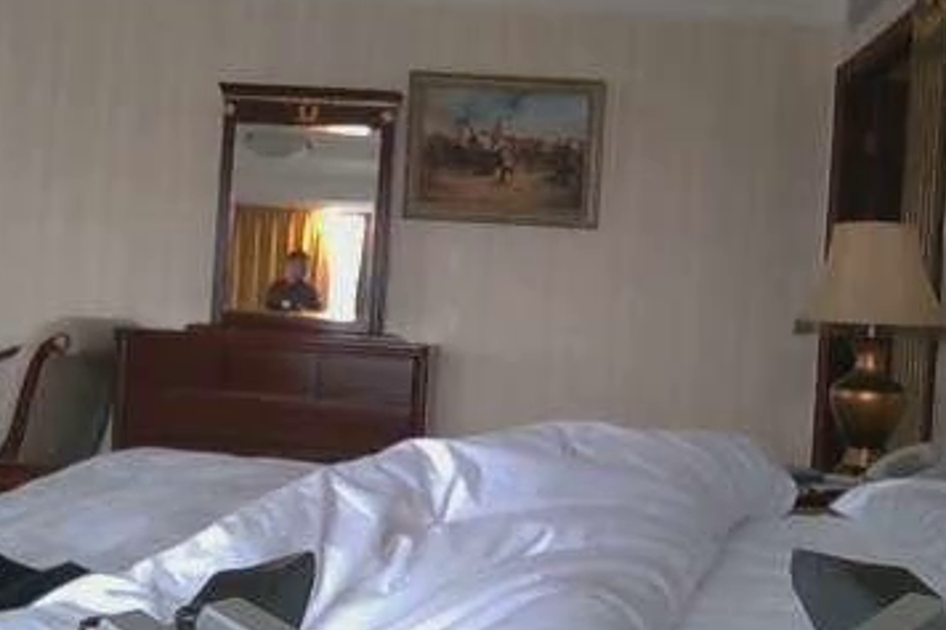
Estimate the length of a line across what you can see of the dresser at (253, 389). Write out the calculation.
True span ≈ 114.2 cm
Edges: (117, 381), (425, 401)
Span in the image = √((425 - 117)² + (401 - 381)²) = 309 px
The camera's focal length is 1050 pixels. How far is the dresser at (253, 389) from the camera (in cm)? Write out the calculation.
Distance = focal length × true span / span in the image = 1050 × 114.2 / 309 = 388.1 cm
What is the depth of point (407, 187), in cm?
429.3
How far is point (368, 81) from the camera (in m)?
4.30
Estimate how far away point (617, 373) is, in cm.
428.9
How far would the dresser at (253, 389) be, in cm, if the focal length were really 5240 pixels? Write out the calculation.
Distance = focal length × true span / span in the image = 5240 × 114.2 / 309 = 1936.6 cm
